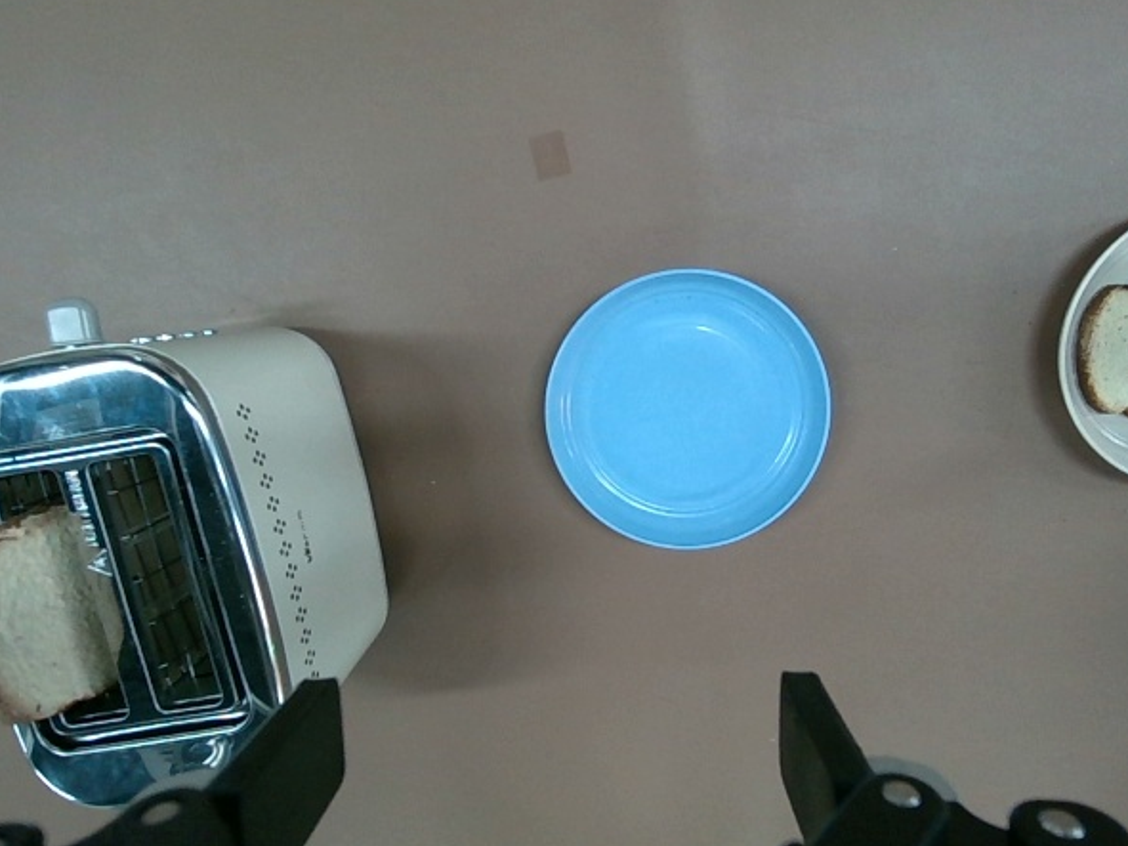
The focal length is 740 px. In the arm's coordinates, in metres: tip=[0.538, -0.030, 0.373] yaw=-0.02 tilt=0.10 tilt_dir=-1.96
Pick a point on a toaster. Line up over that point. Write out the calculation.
Toaster: at (197, 449)
Spot straight below the gripper: (618, 402)
Offset right in the picture: about -0.204 m
Offset up in the picture: about 0.009 m, ignoring height (the point only appears below the landing spot because of the viewpoint)
Picture right, in the arm's axes = (cos(yaw), sin(yaw)) = (cos(-0.02), sin(-0.02)) = (1.000, -0.020)
Picture up, in the arm's axes = (-sin(yaw), cos(yaw)) = (0.020, 1.000)
Move = offset right * picture right + offset up * picture up = -0.204 * (1.000, -0.020) + 0.009 * (0.020, 1.000) = (-0.204, 0.013) m
New position = tip + move = (0.538, -0.030) + (-0.204, 0.013) = (0.334, -0.017) m
Length of the move = sqrt((-0.204)^2 + 0.013^2) = 0.204 m
Already lined up (within 0.02 m)? 0.204 >= 0.02, so no
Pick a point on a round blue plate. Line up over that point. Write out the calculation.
Round blue plate: at (689, 398)
Spot straight below the gripper: (618, 402)
Offset right in the picture: about 0.051 m
Offset up in the picture: about 0.002 m
Picture right, in the arm's axes = (cos(yaw), sin(yaw)) = (cos(-0.02), sin(-0.02)) = (1.000, -0.020)
Picture up, in the arm's axes = (-sin(yaw), cos(yaw)) = (0.020, 1.000)
Move = offset right * picture right + offset up * picture up = 0.051 * (1.000, -0.020) + 0.002 * (0.020, 1.000) = (0.051, 0.001) m
New position = tip + move = (0.538, -0.030) + (0.051, 0.001) = (0.589, -0.029) m
Length of the move = sqrt(0.051^2 + 0.001^2) = 0.051 m
Already lined up (within 0.02 m)? 0.051 >= 0.02, so no
